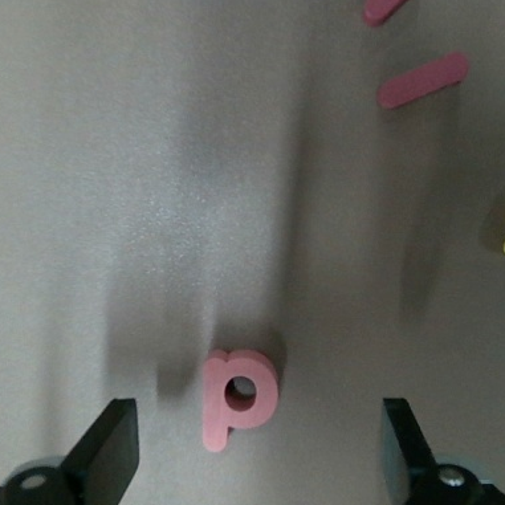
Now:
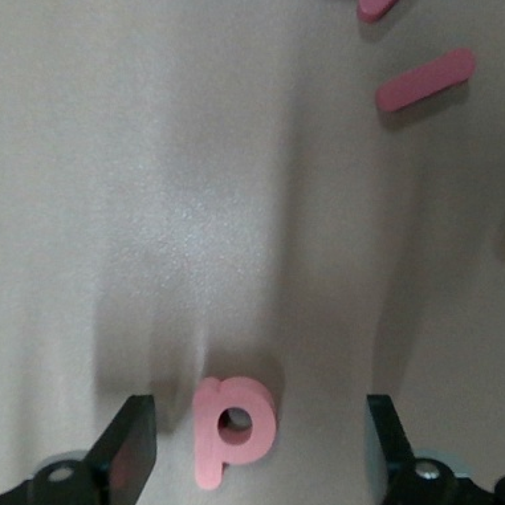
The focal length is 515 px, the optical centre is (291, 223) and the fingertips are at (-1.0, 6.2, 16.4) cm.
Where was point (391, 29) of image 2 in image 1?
[393, 32]
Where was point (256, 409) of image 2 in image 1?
[260, 379]
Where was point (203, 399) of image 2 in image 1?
[211, 368]
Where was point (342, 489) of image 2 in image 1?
[339, 456]
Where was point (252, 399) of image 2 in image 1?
[257, 370]
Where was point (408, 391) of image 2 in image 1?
[402, 368]
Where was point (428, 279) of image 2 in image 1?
[421, 263]
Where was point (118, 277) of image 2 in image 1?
[135, 255]
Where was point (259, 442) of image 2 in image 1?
[262, 408]
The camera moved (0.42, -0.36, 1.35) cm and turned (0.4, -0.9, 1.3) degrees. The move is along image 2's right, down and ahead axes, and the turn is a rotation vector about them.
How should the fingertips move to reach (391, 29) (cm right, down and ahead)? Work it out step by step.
Match in image 1: (393, 32)
Lens distortion: small
With the camera's turn undone = (393, 32) rotated by (-0.4, 0.9, -1.3) degrees = (397, 33)
Shift in x = 397 - 391 = 6 px, too small to triangulate
Estimated depth ≈ 14.9 cm
Right of the camera = (x - centre x) * depth / focal length = (391 - 291) * 14.9 / 515 = 2.9 cm
Down from the camera = (y - centre y) * depth / focal length = (29 - 223) * 14.9 / 515 = -5.6 cm
From the fingertips = (right, down, depth) - fingertips = (2.9, -5.6, 14.9) - (-1.0, 6.2, 16.4) = (3.9, -11.8, -1.5) cm
Is that point where the fingertips would close? no
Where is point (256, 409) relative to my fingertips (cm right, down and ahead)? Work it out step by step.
Match in image 1: (260, 379)
Lens distortion: small
With the camera's turn undone = (260, 379) rotated by (-0.4, 0.9, -1.3) degrees = (272, 383)
Shift in y = 383 - 409 = -26 px
Pixels from centre = 383 - 223 = 160 px
Depth = (focal length * move down - pixels from centre * move ahead) / shift = (515 * (-0.36) - 160 * 1.35) / (-26) = (-185.4 - 216) / (-26) = -401.4 / (-26) = 15.4 cm
Right of the camera = (x - centre x) * depth / focal length = (256 - 291) * 15.4 / 515 = -1.0 cm
Down from the camera = (y - centre y) * depth / focal length = (409 - 223) * 15.4 / 515 = 5.6 cm
From the fingertips = (right, down, depth) - fingertips = (-1.0, 5.6, 15.4) - (-1.0, 6.2, 16.4) = (0.0, -0.6, -1.0) cm
Is that point where the fingertips would close? yes
